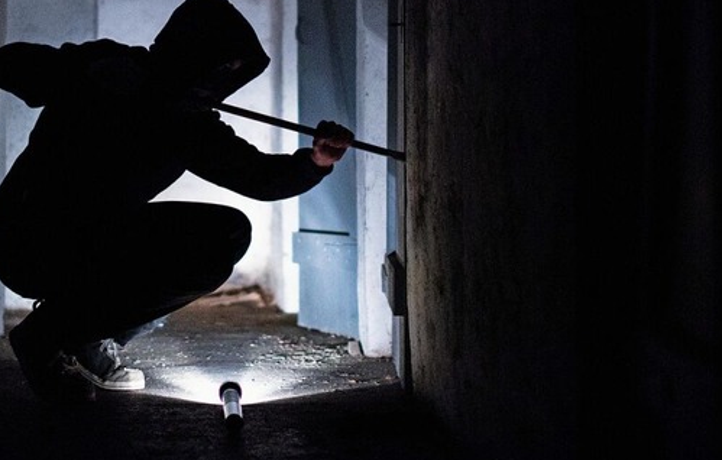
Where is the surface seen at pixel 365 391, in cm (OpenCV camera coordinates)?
(2, 61, 420)

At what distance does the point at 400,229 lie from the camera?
14.1ft

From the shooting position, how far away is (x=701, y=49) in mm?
1887

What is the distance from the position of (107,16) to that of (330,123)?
365 centimetres

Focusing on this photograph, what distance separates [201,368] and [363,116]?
1312 mm

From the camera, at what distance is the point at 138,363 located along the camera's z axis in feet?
15.5

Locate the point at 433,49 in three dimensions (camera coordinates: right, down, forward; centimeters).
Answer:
(23, -58, 352)

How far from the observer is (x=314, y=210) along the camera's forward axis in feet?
18.9

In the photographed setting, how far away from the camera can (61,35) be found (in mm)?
6667

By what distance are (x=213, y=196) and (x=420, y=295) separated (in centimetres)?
362

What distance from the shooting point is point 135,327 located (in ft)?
13.1

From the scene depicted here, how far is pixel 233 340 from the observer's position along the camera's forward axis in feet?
17.7

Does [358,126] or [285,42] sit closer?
[358,126]

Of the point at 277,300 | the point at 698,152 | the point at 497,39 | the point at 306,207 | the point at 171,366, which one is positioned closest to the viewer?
the point at 698,152

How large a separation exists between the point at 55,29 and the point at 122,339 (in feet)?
10.5

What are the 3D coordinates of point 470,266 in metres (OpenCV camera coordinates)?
(0.30, 0.10, 3.01)

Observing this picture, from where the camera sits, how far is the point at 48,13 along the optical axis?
6.64 metres

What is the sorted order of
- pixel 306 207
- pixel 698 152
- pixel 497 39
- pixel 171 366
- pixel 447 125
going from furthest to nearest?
pixel 306 207 > pixel 171 366 > pixel 447 125 > pixel 497 39 > pixel 698 152

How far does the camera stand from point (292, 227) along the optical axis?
6535 millimetres

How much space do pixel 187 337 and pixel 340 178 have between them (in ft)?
3.60

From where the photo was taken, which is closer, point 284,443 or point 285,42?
point 284,443

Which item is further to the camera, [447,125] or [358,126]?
[358,126]

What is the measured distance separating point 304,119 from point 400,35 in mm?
1562
